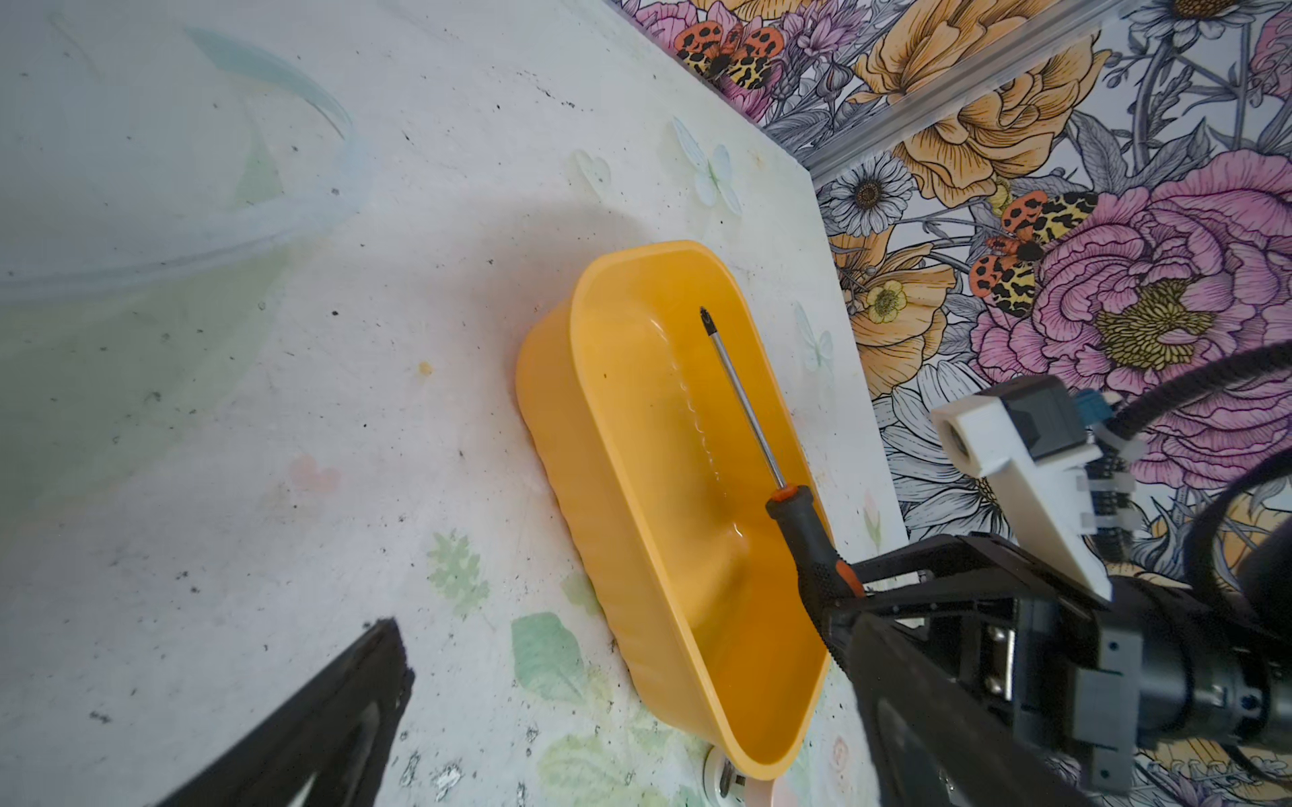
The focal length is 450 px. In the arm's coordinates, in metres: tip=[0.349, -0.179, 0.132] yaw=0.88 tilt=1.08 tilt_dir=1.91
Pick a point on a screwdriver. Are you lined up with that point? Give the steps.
Screwdriver: at (828, 578)
Where the gripper would land if it went straight down: (406, 627)
Error right in the image ≈ 0.175 m
Error up in the image ≈ 0.015 m
Image right, in the arm's axes = (cos(yaw), sin(yaw)) = (cos(0.88), sin(0.88)) = (0.637, 0.771)
Image up, in the arm's axes = (-sin(yaw), cos(yaw)) = (-0.771, 0.637)
Move = error right * image right + error up * image up = 0.175 * (0.637, 0.771) + 0.015 * (-0.771, 0.637) = (0.100, 0.144) m
Goal = tip + move = (0.349, -0.179) + (0.100, 0.144) = (0.449, -0.035) m
Distance to move = sqrt(0.100^2 + 0.144^2) = 0.175 m
Lined up (within 0.02 m)? 0.175 >= 0.02, so no
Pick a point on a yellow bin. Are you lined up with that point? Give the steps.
Yellow bin: at (630, 407)
Where the gripper would land if it went straight down: (406, 627)
Error right in the image ≈ 0.119 m
Error up in the image ≈ 0.114 m
Image right, in the arm's axes = (cos(yaw), sin(yaw)) = (cos(0.88), sin(0.88)) = (0.637, 0.771)
Image up, in the arm's axes = (-sin(yaw), cos(yaw)) = (-0.771, 0.637)
Move = error right * image right + error up * image up = 0.119 * (0.637, 0.771) + 0.114 * (-0.771, 0.637) = (-0.012, 0.164) m
Goal = tip + move = (0.349, -0.179) + (-0.012, 0.164) = (0.337, -0.015) m
Distance to move = sqrt((-0.012)^2 + 0.164^2) = 0.164 m
Lined up (within 0.02 m)? 0.164 >= 0.02, so no
